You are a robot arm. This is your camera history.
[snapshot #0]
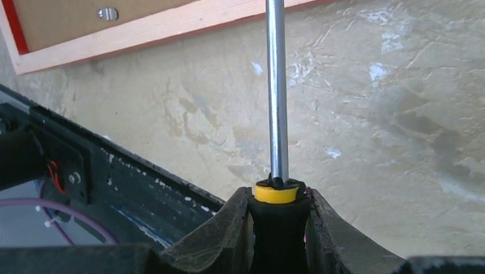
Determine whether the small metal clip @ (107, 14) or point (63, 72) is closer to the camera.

The small metal clip @ (107, 14)

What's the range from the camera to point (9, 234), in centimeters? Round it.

67 centimeters

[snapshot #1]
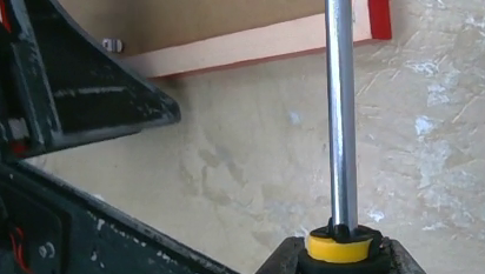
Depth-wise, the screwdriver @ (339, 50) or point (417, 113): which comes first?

The screwdriver @ (339, 50)

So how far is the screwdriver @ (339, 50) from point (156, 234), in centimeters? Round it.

30 centimeters

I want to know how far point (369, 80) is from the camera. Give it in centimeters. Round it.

25 centimeters

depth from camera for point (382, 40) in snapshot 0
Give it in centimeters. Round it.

17 centimeters

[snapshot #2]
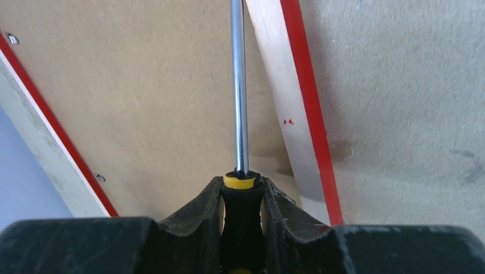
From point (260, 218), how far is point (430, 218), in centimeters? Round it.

9 centimeters

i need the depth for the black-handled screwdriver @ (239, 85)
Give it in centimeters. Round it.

12 centimeters

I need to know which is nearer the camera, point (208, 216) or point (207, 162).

Point (208, 216)

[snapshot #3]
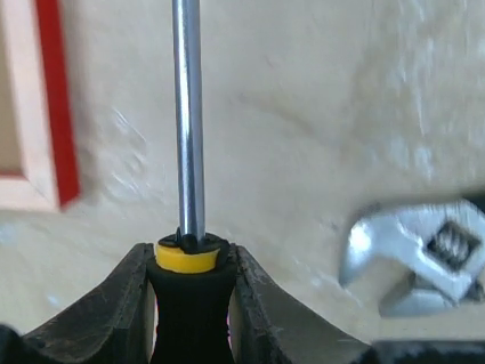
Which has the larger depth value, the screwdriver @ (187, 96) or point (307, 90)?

Point (307, 90)

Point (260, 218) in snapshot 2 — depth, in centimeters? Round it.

12 centimeters

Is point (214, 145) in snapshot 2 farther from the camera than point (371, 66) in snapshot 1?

No

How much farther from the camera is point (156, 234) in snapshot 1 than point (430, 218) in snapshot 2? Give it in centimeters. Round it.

26 centimeters

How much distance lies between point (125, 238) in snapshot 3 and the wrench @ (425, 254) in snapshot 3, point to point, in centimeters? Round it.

13 centimeters

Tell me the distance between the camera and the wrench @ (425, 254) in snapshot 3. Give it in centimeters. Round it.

20 centimeters

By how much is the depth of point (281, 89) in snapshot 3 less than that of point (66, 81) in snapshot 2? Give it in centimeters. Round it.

6 centimeters

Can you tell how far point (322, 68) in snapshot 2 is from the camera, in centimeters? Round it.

12 centimeters

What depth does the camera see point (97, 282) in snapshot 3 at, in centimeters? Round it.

25 centimeters

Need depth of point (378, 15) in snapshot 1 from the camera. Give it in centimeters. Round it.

23 centimeters

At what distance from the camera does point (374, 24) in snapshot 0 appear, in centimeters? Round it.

17 centimeters

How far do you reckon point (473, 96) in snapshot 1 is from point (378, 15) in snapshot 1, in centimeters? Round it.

6 centimeters

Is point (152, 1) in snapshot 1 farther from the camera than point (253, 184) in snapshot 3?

Yes

